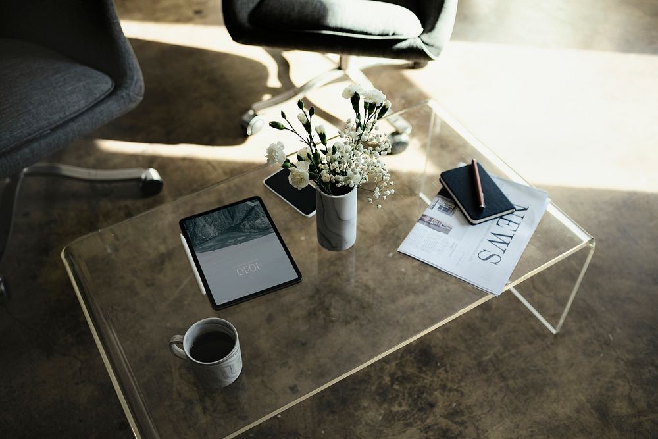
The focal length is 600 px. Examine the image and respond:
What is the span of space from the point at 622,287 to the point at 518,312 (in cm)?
29

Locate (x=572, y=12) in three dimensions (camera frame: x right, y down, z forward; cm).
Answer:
(101, -86, 251)

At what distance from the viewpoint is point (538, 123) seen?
6.70ft

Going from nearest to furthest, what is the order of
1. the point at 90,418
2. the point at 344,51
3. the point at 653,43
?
the point at 90,418 < the point at 344,51 < the point at 653,43

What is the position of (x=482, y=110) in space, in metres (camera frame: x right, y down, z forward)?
(0.53, -0.38, 2.09)

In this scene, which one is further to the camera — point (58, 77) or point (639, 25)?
point (639, 25)

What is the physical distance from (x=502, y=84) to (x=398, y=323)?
134cm

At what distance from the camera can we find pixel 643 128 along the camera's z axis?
2.01m

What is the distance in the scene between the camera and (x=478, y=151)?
1.46 m

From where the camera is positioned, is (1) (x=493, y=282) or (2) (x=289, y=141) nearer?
(1) (x=493, y=282)

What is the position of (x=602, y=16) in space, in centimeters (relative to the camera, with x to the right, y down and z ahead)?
(113, -84, 249)

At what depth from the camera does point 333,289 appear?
121 cm

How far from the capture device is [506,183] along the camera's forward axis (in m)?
1.36

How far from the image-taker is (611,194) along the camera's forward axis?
1.81 meters

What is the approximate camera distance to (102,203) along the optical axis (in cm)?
183

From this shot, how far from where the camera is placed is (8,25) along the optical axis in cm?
163

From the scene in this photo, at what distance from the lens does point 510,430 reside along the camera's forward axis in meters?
1.33

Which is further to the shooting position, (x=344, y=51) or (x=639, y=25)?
(x=639, y=25)

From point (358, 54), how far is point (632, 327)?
101cm

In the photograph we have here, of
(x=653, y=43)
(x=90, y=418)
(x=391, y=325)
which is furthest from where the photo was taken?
(x=653, y=43)

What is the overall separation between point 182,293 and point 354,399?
0.47 m

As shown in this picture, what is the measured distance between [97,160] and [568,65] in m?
1.72

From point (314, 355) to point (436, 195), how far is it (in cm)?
48
